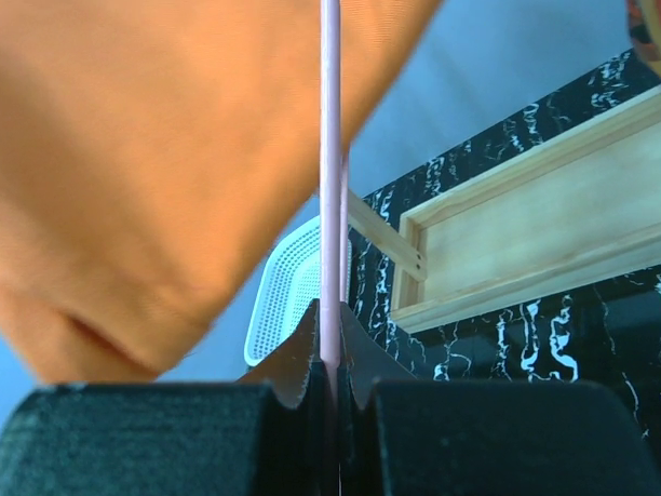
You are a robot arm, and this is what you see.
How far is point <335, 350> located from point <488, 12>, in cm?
77.4 centimeters.
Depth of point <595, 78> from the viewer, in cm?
72.1 centimeters.
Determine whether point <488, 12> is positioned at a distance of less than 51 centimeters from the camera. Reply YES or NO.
NO.
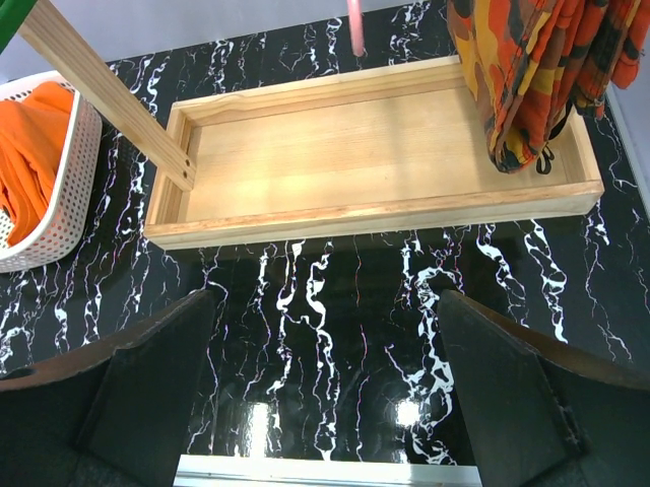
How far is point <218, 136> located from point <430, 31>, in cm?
38.4 centimeters.
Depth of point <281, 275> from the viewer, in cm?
52.7 centimeters.
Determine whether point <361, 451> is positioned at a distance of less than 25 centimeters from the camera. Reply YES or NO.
NO.
